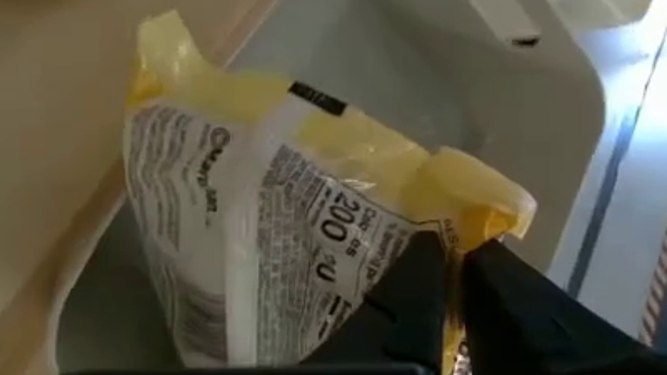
Depth check: is the spot at <642, 265> in front of the yellow noodle packet at <267, 237> from the camera's point of view? (Y/N) Answer: N.
which is deeper the spot at <356, 185> or the spot at <627, 195> Answer: The spot at <627, 195>.
How far do you reckon the yellow noodle packet at <267, 237> is from the spot at <402, 210>? A rough figure will do. Answer: Roughly 3 cm.
How much farther than the spot at <260, 254> is the spot at <614, 175> from the camera? A rough figure will do. Answer: Roughly 172 cm.
Looking at this photo, what's the depth of the spot at <434, 142>? A rough figure will do. Answer: Roughly 27 cm.
Length of the straight line joining the spot at <642, 265> and the spot at <627, 195>? A rough figure will do. Answer: Roughly 28 cm.
Can you tell if the spot at <402, 210> is more than 8 cm away from the camera? (Y/N) Answer: Y.
